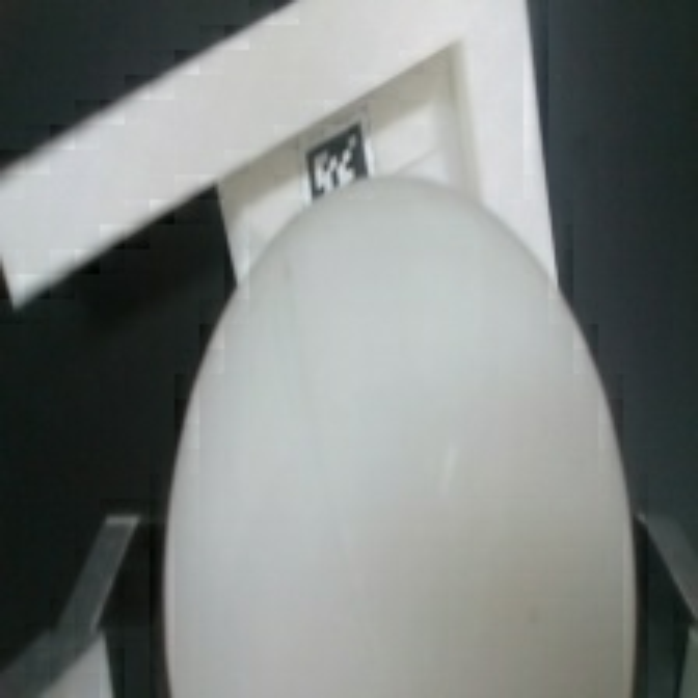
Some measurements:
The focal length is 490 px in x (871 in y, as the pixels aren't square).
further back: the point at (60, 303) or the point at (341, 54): the point at (60, 303)
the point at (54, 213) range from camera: 6.2 in
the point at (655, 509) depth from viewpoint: 8.0 in
